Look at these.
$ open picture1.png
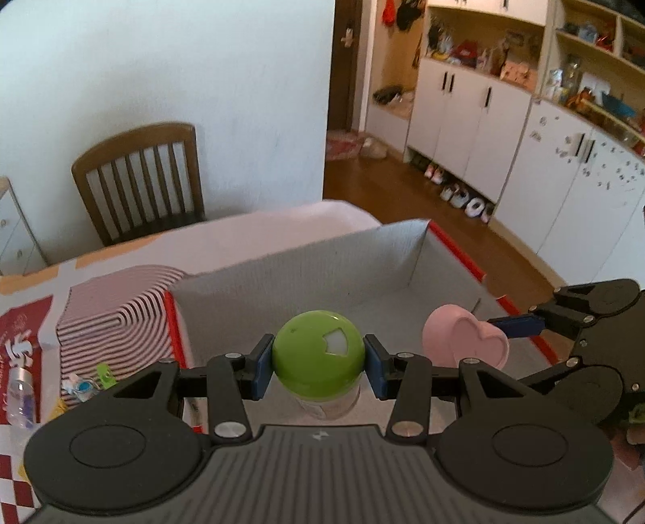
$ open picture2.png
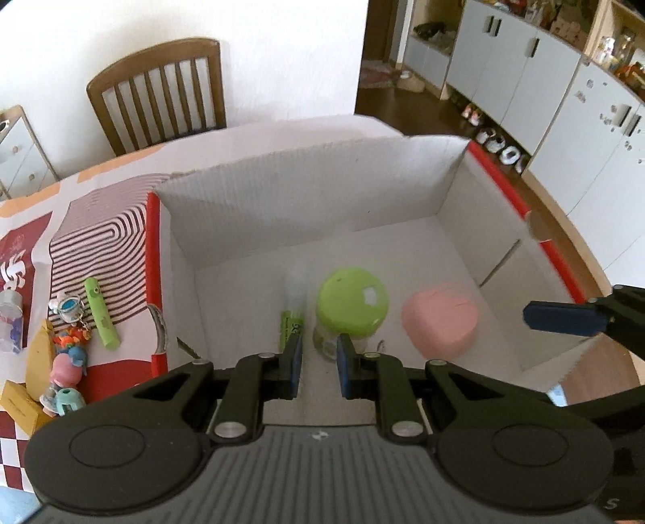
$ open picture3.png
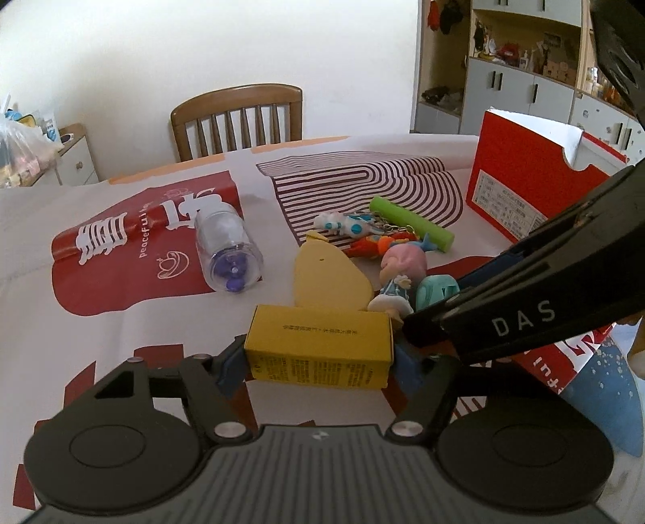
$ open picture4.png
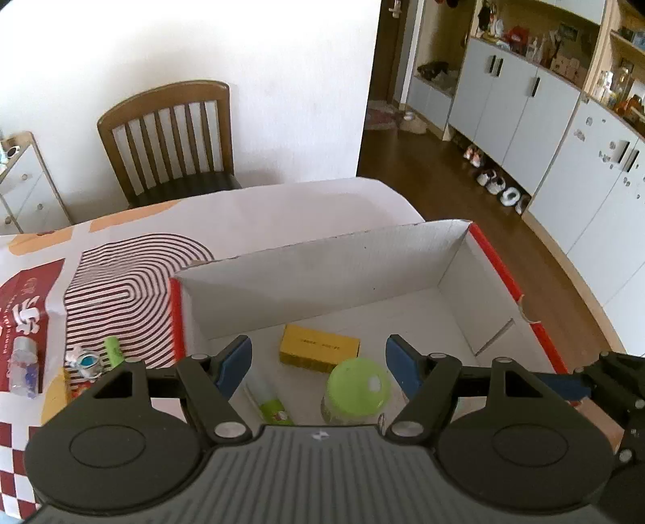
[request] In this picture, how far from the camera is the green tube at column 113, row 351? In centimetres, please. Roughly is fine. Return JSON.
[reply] {"value_cm": 25}
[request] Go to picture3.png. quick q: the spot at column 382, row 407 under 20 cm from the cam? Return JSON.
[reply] {"value": true}
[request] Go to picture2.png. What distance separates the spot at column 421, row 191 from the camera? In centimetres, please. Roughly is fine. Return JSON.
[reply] {"value_cm": 29}
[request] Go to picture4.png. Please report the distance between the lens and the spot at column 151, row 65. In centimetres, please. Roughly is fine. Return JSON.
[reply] {"value_cm": 68}
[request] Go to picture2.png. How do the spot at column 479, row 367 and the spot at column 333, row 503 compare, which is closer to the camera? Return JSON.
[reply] {"value": "spot at column 333, row 503"}
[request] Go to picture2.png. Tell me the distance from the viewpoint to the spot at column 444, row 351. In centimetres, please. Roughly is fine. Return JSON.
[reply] {"value_cm": 23}
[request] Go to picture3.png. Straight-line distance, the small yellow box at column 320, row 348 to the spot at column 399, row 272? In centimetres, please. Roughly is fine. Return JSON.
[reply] {"value_cm": 8}
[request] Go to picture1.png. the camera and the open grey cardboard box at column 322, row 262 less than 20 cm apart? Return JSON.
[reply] {"value": false}
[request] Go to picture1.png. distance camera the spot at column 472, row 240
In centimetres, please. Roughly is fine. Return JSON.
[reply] {"value_cm": 175}
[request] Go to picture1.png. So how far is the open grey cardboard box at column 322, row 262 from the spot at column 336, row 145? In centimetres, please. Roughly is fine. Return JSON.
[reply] {"value_cm": 255}
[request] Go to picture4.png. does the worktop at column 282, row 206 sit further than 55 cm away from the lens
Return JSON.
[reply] {"value": false}
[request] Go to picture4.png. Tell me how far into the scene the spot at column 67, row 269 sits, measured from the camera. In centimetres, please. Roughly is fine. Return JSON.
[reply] {"value_cm": 33}
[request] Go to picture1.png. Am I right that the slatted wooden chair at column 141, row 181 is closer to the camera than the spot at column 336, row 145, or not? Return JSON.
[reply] {"value": true}
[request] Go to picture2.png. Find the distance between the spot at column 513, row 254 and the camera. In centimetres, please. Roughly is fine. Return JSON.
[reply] {"value_cm": 22}
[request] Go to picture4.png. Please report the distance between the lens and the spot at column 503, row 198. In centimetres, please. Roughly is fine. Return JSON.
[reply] {"value_cm": 174}
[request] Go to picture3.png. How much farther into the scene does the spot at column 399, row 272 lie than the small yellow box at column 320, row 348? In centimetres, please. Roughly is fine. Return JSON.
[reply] {"value_cm": 5}
